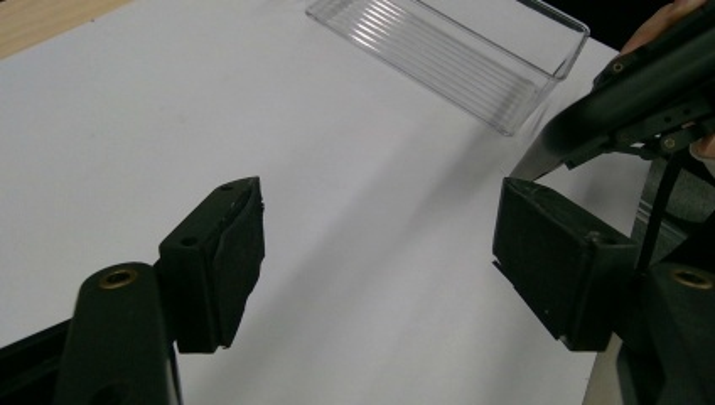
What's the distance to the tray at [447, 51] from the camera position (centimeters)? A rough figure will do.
about 40 centimeters
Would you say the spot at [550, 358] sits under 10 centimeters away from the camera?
no
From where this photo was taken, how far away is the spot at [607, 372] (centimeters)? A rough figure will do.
about 25 centimeters
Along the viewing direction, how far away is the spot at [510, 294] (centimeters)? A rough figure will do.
about 27 centimeters
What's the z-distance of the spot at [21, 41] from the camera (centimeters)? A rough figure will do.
about 32 centimeters
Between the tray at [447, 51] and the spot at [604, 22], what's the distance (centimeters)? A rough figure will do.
about 35 centimeters
